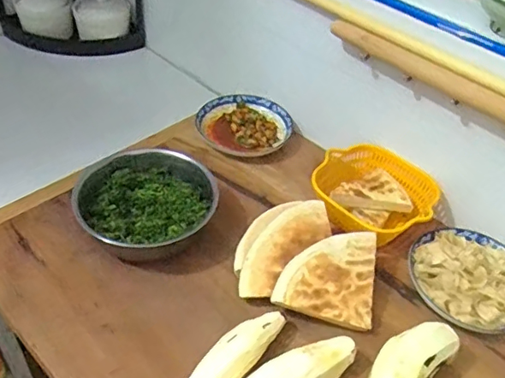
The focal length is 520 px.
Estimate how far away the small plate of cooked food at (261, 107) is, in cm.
99.1
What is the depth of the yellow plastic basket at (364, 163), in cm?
83.4
